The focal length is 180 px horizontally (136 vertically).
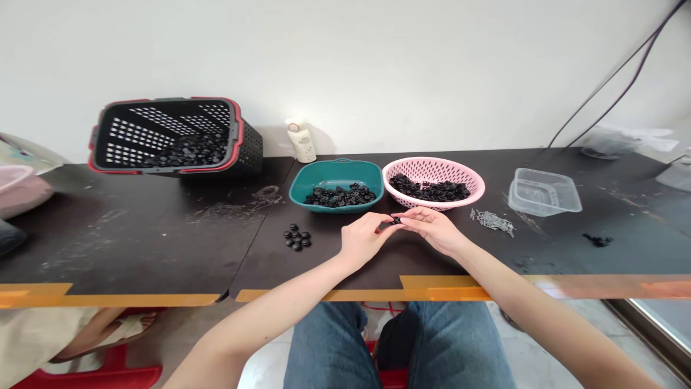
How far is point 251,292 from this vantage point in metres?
0.331

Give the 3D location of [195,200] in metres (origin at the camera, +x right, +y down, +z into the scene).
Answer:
(-0.428, 0.024, 0.549)

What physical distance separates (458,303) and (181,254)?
0.654 m

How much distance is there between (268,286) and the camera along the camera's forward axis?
0.339 meters

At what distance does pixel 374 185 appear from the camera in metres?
0.507

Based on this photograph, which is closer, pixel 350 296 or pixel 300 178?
pixel 350 296

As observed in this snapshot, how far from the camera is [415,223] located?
0.311 meters

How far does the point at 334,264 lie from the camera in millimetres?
307

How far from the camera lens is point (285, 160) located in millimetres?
707

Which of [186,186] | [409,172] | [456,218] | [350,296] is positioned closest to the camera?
[350,296]

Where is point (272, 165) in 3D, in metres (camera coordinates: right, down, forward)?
(-0.266, -0.142, 0.685)

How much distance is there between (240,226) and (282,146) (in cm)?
41.1

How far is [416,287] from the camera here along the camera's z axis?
1.012 ft

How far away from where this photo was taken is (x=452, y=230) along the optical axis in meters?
0.304

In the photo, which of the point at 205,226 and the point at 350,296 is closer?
the point at 350,296

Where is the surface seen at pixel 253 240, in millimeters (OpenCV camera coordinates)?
(-202, 136, 415)

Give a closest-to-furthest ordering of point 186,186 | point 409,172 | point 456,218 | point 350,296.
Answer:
point 350,296 < point 456,218 < point 409,172 < point 186,186

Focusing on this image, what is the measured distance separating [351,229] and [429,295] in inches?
7.72

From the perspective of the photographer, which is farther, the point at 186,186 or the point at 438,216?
the point at 186,186

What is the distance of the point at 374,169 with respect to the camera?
1.654 ft

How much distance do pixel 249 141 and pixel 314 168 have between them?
8.71 inches

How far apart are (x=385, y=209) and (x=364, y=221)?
0.237m

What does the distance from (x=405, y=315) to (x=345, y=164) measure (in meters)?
0.613
